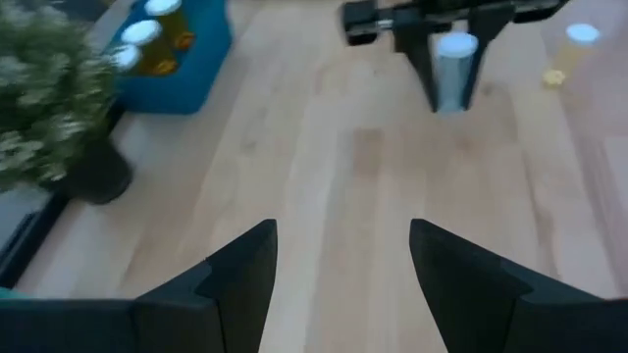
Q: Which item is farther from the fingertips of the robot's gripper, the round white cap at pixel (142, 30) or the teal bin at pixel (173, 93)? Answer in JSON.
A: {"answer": "round white cap"}
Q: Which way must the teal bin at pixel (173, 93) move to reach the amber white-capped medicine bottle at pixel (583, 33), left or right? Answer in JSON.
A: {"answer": "right"}
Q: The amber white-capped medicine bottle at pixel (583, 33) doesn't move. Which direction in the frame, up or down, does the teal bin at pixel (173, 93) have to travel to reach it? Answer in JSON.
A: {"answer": "up"}
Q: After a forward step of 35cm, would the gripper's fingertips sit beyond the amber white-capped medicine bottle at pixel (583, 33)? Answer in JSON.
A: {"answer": true}
